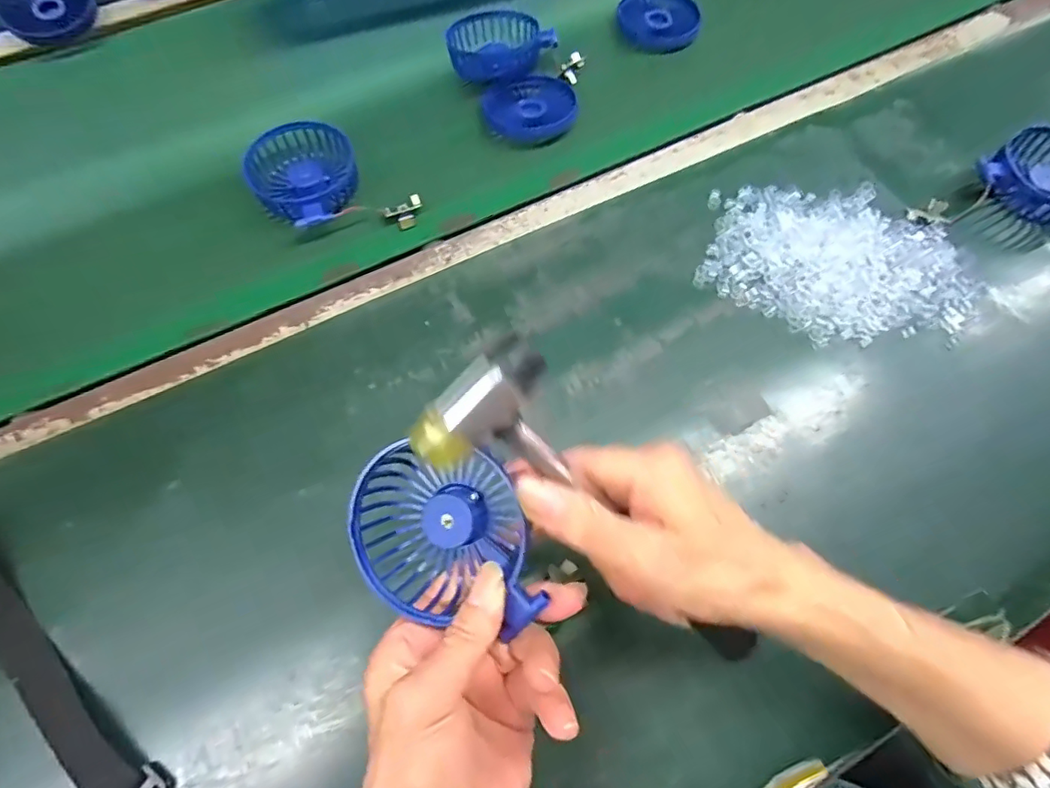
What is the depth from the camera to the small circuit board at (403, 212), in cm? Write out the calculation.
Edge pixels: (382, 217), (420, 198)
True size across the view ≈ 3.6 cm
Apparent size = √((420 − 382)² + (217 − 198)²) = 42 px
Focal length ≈ 550 px
Depth = focal length × true size / apparent size = 550 × 3.6 / 42 = 47.1 cm
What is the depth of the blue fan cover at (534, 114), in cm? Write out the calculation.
Edge pixels: (480, 110), (578, 110)
True size across the view ≈ 9.1 cm
Apparent size = 578 − 480 = 98 px
Depth = focal length × true size / apparent size = 550 × 9.1 / 98 = 51.1 cm
